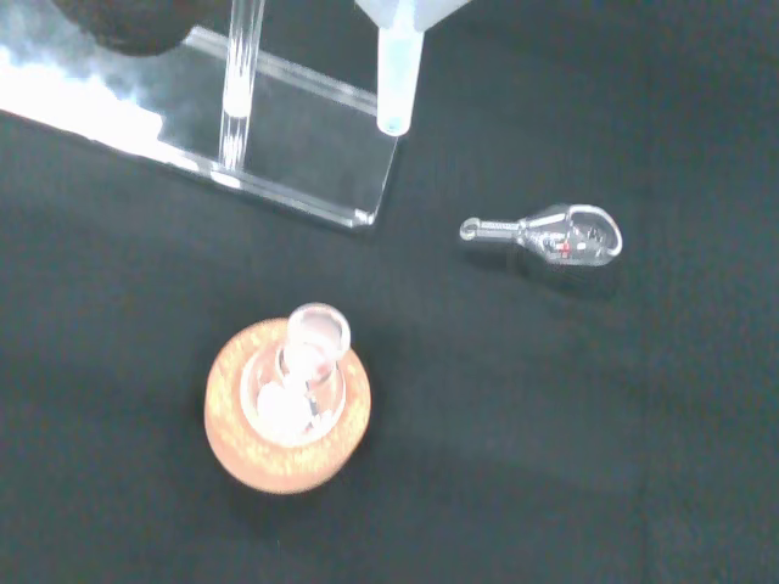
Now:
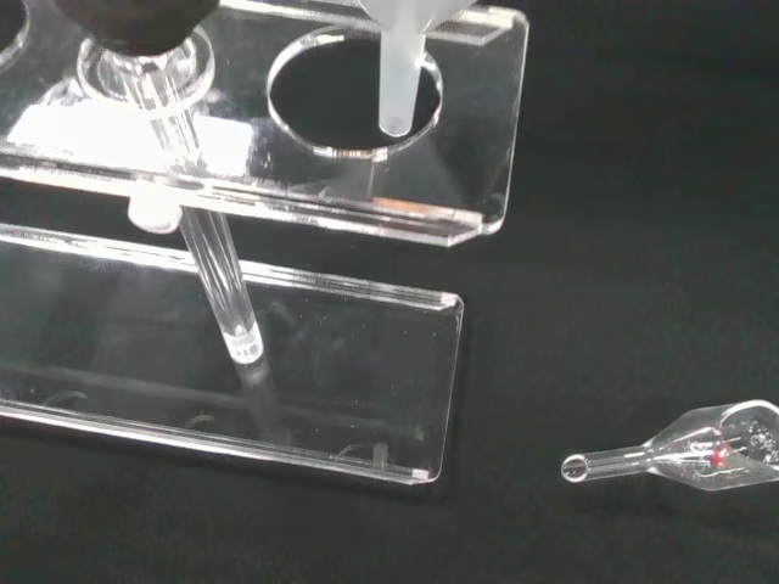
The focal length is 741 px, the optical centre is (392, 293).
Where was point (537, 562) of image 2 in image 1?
[434, 288]
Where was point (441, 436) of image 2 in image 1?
[376, 199]
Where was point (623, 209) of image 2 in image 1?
[526, 81]
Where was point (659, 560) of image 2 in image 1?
[516, 301]
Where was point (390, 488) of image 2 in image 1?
[335, 227]
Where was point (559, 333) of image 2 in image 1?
[469, 152]
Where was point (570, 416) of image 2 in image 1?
[469, 205]
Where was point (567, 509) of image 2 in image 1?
[460, 261]
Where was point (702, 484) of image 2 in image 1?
[551, 258]
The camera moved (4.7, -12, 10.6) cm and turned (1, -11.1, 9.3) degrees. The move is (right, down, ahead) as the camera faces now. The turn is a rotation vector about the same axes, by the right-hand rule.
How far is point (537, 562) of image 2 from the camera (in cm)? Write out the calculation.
Same point in image 1: (434, 288)
Lens distortion: small
With the camera's turn undone = (434, 288) rotated by (-1, 11.1, -9.3) degrees = (580, 282)
Disparity in y = 282 - 562 = -280 px
Pixels from centre = 282 - 293 = -11 px
Depth = (focal length * move down - pixels from centre * move ahead) / disparity = (741 * (-12) - (-11) * 10.6) / (-280) = (-8892 - (-116.6)) / (-280) = -8775.4 / (-280) = 31.3 cm
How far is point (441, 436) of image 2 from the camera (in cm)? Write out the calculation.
Same point in image 1: (376, 199)
Lens distortion: small
With the camera's turn undone = (376, 199) rotated by (-1, 11.1, -9.3) degrees = (506, 203)
Disparity in y = 203 - 436 = -233 px
Pixels from centre = 203 - 293 = -90 px
Depth = (focal length * move down - pixels from centre * move ahead) / disparity = (741 * (-12) - (-90) * 10.6) / (-233) = (-8892 - (-954)) / (-233) = -7938 / (-233) = 34.1 cm
